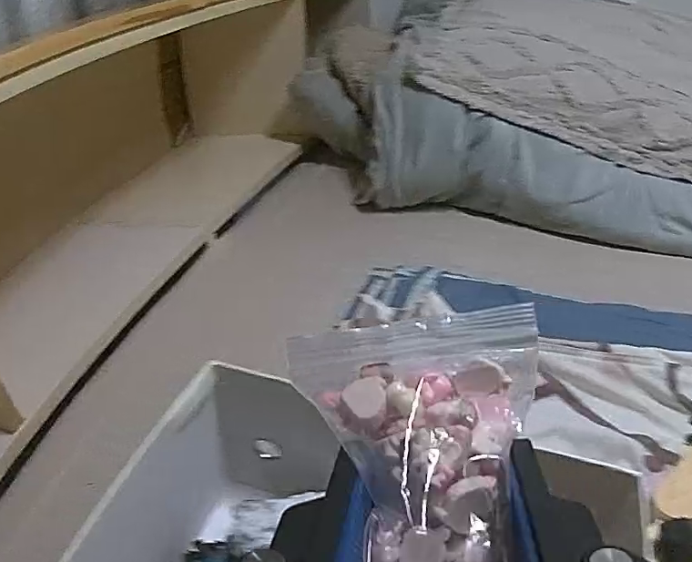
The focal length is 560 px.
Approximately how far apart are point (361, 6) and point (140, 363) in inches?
36.39

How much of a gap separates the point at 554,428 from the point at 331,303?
0.885 feet

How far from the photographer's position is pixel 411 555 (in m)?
0.102

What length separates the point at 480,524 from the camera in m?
0.102

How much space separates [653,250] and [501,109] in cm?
28.6

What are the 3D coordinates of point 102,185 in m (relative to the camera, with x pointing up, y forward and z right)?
(0.152, 0.817, -0.386)

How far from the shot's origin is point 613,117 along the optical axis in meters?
0.696

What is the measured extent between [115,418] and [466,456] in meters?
0.433

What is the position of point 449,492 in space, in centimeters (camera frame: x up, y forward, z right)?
(-4.3, 10.7, 2.0)

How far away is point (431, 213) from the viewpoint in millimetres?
773

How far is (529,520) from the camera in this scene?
3.27 inches

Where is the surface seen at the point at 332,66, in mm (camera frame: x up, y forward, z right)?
(337, 843, -28)

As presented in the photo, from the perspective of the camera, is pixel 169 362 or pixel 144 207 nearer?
pixel 169 362

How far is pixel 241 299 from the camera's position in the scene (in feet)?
1.994

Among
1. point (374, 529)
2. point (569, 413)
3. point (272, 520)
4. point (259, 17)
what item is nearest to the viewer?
point (374, 529)

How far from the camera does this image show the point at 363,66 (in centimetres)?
80.5

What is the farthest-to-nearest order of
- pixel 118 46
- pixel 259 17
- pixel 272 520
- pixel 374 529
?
pixel 259 17
pixel 118 46
pixel 272 520
pixel 374 529

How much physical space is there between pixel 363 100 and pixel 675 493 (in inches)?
25.95

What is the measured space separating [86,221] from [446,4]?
0.708m

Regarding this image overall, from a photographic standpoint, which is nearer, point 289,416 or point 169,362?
point 289,416

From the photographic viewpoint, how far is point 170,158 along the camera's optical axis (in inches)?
36.61

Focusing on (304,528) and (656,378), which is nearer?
(304,528)

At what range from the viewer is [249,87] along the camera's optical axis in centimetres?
93.0
